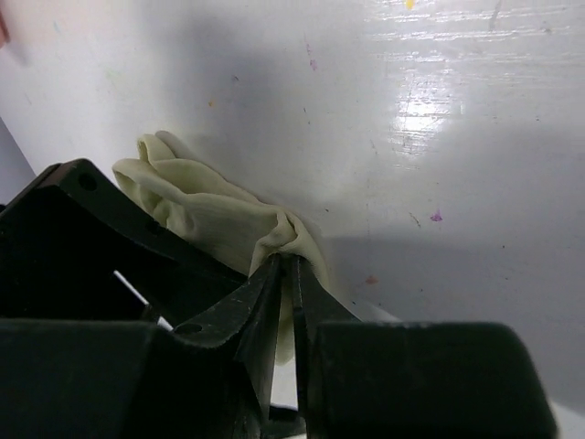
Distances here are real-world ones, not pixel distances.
the point at [288, 101] ↔ the point at [139, 182] distance: 10 cm
the point at [536, 93] ↔ the point at [540, 249] distance: 4 cm
the point at [461, 171] ↔ the point at [187, 44] distance: 11 cm
depth to the point at [566, 167]: 7 cm
camera proximity the point at [288, 101] vs the point at [139, 182]: The point at [288, 101]
more remote of the point at [540, 249] and the point at [187, 44]: The point at [187, 44]
the point at [461, 171] camera depth: 9 cm
